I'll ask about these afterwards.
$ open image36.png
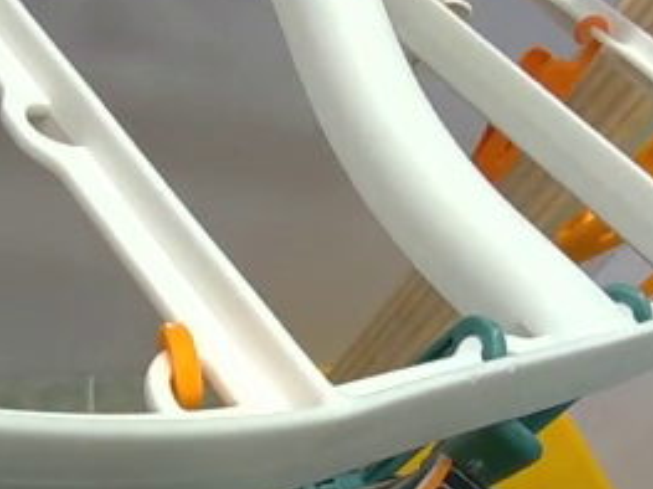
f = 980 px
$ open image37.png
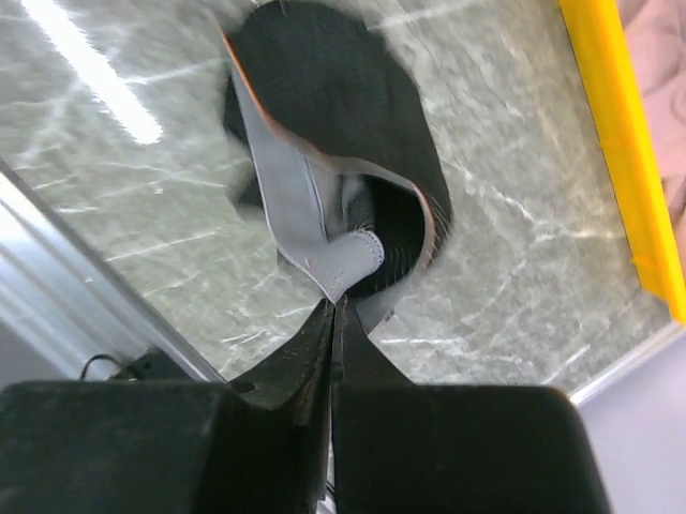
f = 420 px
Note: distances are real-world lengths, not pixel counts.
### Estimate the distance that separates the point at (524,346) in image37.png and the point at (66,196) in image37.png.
Approx. 44.3 cm

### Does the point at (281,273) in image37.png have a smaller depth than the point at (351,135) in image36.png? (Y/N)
N

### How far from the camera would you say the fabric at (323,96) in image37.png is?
Approx. 28.5 cm

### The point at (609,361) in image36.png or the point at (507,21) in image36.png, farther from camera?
The point at (507,21) in image36.png

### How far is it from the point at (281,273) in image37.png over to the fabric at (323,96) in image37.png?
Approx. 15.9 cm

